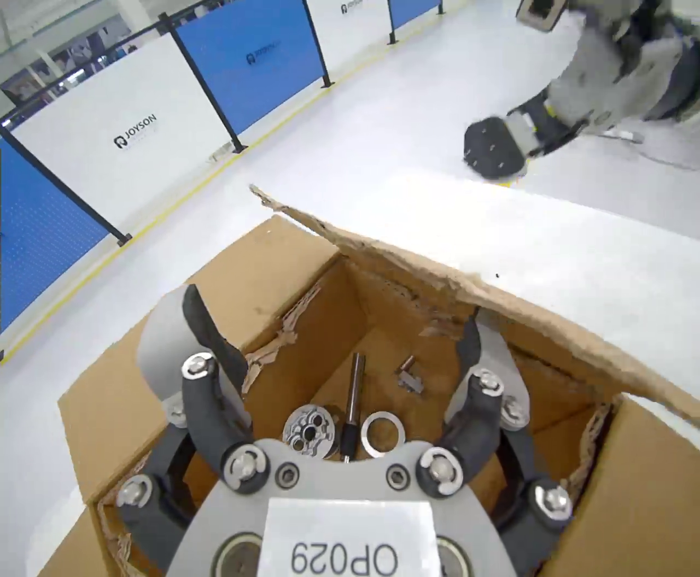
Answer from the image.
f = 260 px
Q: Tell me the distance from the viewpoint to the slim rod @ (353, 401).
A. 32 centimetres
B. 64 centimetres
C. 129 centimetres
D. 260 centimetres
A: A. 32 centimetres
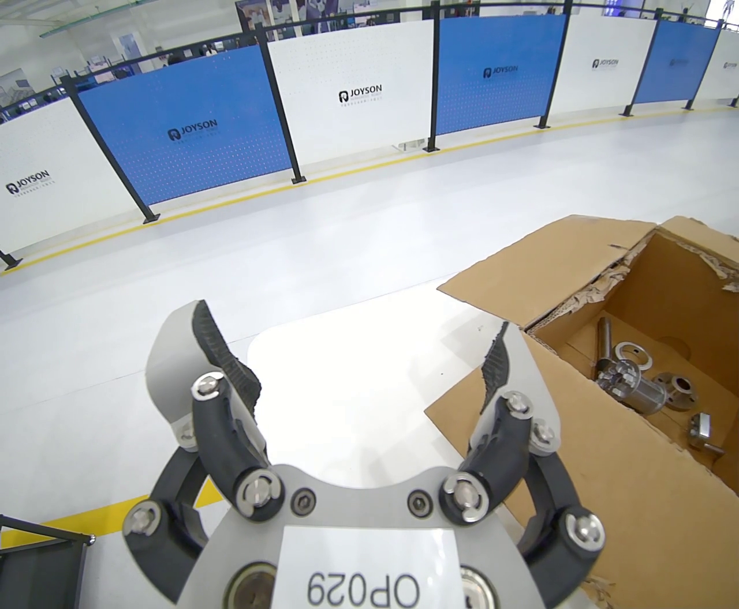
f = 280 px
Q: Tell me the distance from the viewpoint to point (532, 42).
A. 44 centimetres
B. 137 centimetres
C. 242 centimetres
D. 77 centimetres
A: C. 242 centimetres
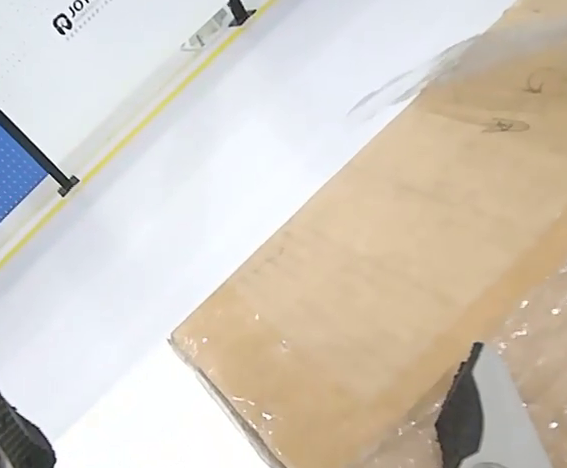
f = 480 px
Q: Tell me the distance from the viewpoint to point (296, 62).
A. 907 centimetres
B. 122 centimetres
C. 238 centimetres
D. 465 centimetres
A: C. 238 centimetres
